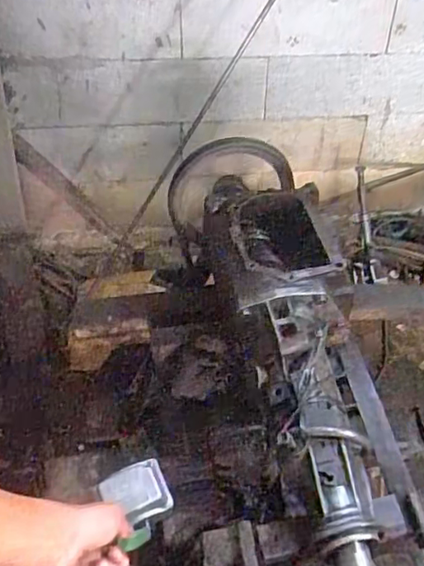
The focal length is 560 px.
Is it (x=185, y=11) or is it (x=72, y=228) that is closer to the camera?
(x=185, y=11)

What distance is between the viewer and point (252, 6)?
1.385 meters

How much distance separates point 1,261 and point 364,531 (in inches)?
58.84

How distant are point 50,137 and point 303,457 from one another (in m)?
1.300

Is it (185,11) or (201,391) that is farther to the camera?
(185,11)

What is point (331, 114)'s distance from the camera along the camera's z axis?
5.344 ft

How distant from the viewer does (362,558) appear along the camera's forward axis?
22.52 inches

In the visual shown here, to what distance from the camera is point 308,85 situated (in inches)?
61.49

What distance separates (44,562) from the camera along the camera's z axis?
507mm

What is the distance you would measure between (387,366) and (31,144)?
1.217 meters

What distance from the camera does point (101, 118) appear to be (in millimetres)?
1589

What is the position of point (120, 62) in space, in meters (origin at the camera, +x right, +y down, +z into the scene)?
(-0.237, -0.577, 1.456)

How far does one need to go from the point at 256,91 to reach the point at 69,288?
2.717 feet

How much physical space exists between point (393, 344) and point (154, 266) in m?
0.773

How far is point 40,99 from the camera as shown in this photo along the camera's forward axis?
5.051 feet

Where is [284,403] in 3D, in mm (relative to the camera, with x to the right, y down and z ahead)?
(90, 149, 697)

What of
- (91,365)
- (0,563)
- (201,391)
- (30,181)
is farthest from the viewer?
(30,181)

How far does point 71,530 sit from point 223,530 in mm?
203

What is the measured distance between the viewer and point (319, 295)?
0.755 metres

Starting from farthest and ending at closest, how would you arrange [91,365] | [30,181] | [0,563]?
1. [30,181]
2. [91,365]
3. [0,563]

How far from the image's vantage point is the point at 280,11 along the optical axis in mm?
1381

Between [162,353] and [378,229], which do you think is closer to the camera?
[162,353]

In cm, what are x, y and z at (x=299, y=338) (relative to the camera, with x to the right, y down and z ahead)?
(10.8, 6.9, 69.0)
